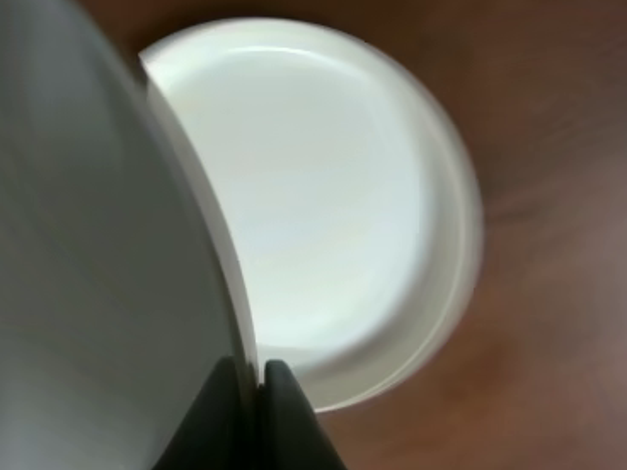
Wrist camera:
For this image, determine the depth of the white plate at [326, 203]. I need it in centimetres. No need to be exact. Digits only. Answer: 26
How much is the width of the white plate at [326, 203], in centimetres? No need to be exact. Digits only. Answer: 12
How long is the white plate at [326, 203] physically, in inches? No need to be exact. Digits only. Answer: 7
